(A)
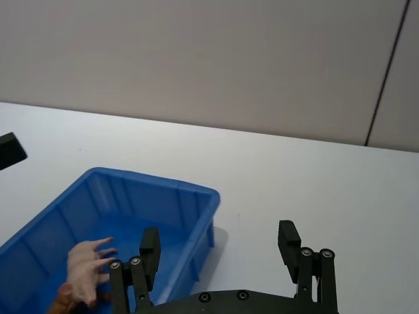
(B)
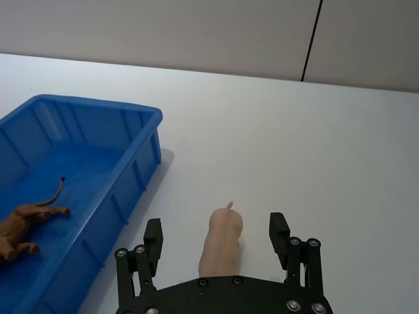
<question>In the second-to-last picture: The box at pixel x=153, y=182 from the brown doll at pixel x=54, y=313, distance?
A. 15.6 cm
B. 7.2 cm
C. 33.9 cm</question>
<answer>A. 15.6 cm</answer>
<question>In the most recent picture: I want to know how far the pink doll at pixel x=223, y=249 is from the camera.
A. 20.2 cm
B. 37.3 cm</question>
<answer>A. 20.2 cm</answer>
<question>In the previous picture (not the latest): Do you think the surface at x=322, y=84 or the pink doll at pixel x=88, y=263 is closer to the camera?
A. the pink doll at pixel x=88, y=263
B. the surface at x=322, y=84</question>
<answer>A. the pink doll at pixel x=88, y=263</answer>
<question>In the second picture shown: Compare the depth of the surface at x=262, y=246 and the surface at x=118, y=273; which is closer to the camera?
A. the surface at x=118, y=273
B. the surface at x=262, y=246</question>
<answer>A. the surface at x=118, y=273</answer>
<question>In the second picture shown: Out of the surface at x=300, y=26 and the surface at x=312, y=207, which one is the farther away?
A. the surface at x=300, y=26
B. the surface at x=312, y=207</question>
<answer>A. the surface at x=300, y=26</answer>
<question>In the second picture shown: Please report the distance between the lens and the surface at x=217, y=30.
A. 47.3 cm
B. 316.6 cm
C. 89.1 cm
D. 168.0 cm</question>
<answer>A. 47.3 cm</answer>
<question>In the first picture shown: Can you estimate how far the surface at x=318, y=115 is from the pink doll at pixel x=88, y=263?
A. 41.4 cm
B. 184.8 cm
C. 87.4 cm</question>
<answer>A. 41.4 cm</answer>
